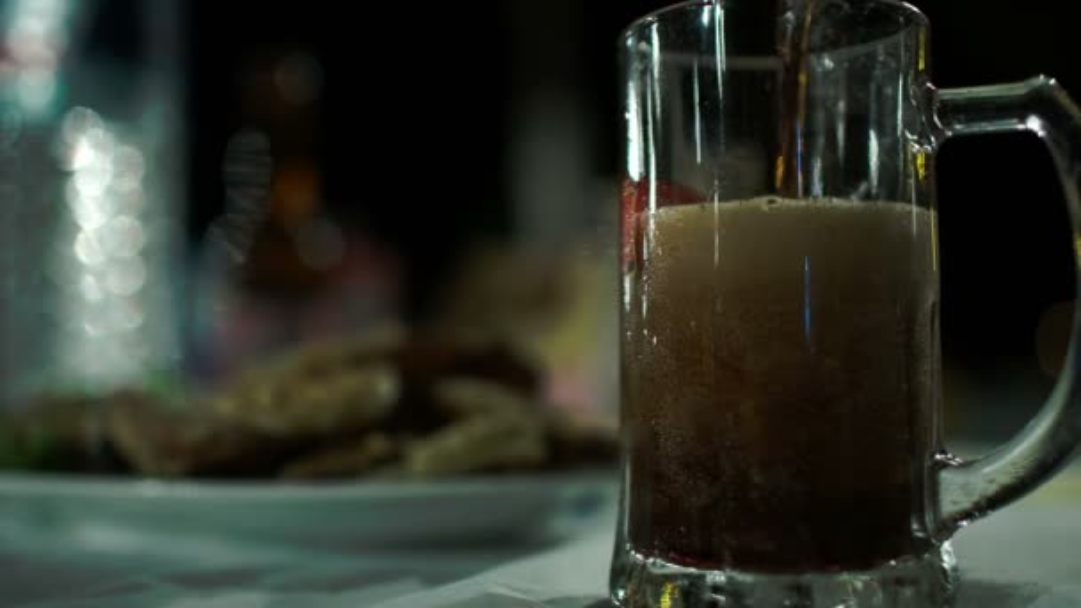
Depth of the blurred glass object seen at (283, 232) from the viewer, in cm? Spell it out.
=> eighty-seven centimetres
